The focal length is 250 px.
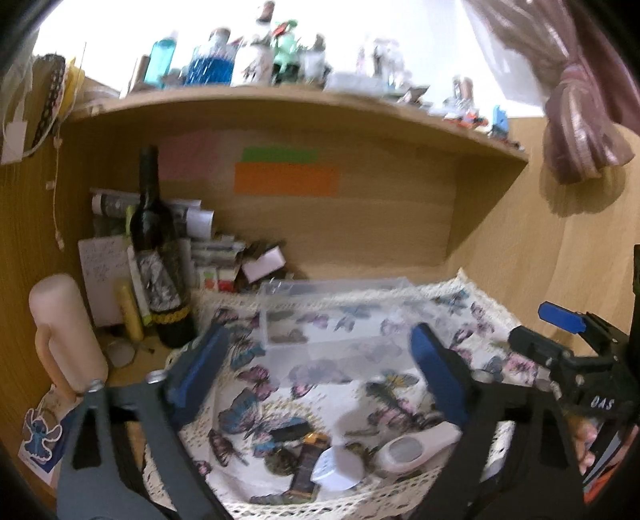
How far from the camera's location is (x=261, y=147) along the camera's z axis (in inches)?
16.56

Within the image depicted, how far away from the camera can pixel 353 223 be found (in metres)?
0.516

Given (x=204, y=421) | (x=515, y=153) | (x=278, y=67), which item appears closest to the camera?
(x=204, y=421)

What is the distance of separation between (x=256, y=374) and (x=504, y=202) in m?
0.545

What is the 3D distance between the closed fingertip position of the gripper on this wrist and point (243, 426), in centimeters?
18.2

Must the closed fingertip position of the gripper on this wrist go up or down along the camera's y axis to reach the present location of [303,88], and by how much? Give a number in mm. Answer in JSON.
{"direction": "up", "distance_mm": 218}

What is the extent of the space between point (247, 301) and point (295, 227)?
17.9cm

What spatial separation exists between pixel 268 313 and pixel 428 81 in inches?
25.38

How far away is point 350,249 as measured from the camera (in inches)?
21.10

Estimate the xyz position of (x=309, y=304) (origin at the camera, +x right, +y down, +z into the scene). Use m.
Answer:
(-0.021, 0.085, 0.450)

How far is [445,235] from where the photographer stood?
581 millimetres

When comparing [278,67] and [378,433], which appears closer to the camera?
[378,433]

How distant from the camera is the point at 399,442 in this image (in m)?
0.174

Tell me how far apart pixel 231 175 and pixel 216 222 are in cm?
9.7

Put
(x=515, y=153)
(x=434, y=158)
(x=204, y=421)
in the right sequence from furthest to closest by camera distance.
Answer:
1. (x=434, y=158)
2. (x=515, y=153)
3. (x=204, y=421)

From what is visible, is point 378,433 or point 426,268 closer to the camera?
point 378,433

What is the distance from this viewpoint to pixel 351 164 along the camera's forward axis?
1.548 feet

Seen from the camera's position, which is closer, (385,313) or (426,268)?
(385,313)

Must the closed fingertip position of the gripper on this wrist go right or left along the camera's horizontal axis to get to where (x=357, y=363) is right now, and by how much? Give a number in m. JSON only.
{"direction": "right", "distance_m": 0.046}

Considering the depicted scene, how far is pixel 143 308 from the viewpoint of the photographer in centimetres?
31.0

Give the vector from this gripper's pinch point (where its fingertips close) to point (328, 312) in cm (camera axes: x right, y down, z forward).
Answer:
(1.5, 6.4, 31.2)

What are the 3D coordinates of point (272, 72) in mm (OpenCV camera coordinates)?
(-61, -234, 241)

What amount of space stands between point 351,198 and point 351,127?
166 mm

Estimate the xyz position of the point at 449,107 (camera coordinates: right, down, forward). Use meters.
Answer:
(0.258, -0.301, 0.371)

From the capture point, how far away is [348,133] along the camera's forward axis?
417 millimetres

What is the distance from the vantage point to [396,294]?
45.0 cm

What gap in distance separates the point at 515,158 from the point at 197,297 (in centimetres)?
62.3
